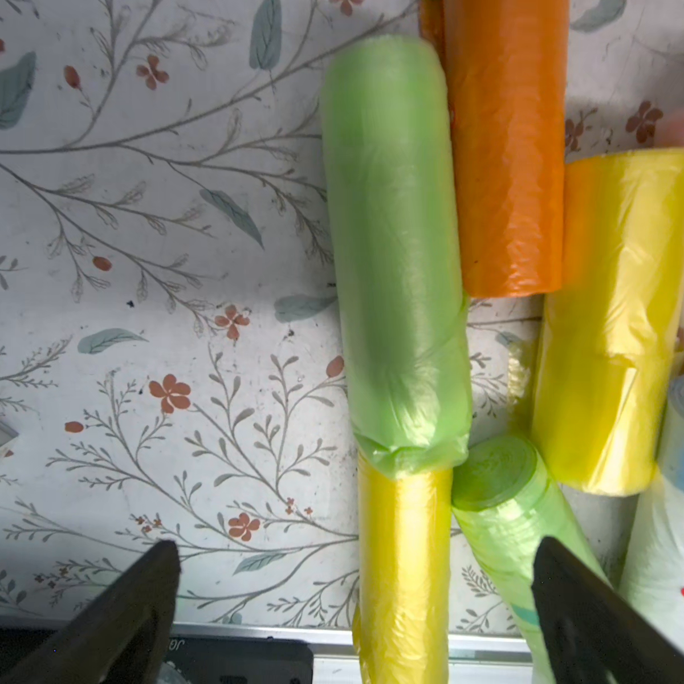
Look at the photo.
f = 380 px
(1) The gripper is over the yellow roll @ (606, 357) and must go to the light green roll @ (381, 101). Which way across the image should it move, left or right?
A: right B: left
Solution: B
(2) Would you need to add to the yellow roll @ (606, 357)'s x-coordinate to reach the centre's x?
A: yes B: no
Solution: B
